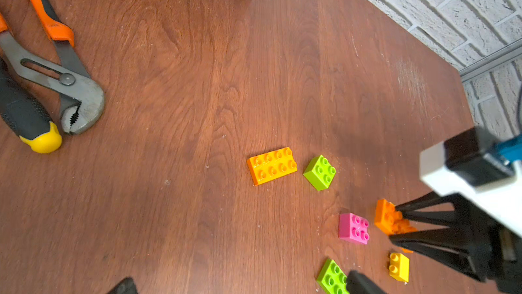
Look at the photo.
What left-right shift would put the TCP in line with the black screwdriver? A rough figure will do. 17 cm to the left
How far left/right must the TCP travel to sit in line with the pink brick near 353,224? A rough figure will do. 15 cm to the right
How far across, left or right, is the small lime green brick near 319,173 from the jaws? A rough figure will do. 10 cm to the right
